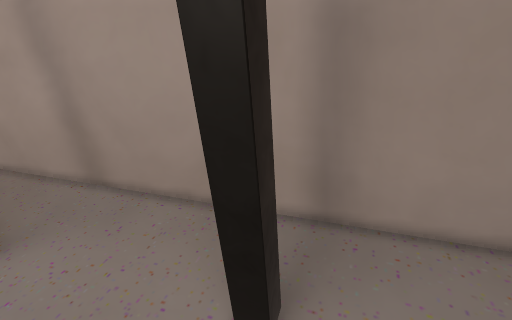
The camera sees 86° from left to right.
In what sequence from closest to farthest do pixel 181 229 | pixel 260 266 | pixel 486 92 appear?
pixel 260 266 < pixel 486 92 < pixel 181 229

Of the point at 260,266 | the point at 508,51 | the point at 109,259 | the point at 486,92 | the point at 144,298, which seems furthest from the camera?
the point at 109,259

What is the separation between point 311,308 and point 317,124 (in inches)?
13.86

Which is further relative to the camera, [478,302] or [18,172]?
[18,172]

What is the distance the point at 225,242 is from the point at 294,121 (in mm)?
333

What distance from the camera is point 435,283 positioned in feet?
1.693

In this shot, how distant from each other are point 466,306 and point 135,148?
83.0 cm

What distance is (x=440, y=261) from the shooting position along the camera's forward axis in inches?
21.99

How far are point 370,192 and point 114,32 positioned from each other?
0.691m

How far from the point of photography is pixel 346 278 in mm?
540

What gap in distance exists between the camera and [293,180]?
0.665 m

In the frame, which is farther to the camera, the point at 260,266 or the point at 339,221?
the point at 339,221

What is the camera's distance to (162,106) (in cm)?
69.4

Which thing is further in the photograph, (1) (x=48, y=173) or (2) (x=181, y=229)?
(1) (x=48, y=173)

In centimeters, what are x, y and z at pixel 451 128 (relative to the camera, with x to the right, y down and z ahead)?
(35.4, -5.7, 49.9)

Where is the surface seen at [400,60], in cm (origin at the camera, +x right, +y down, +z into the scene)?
(25.0, -17.2, 47.7)

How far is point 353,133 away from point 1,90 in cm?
107.2

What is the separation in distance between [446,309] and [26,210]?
1.086 m

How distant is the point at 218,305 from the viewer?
50.9 cm

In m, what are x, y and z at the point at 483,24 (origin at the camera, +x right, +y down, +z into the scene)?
(0.346, -0.206, 0.419)

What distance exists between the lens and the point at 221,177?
0.299 meters

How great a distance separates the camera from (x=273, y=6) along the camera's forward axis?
19.87 inches

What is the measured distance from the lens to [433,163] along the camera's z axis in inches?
21.17
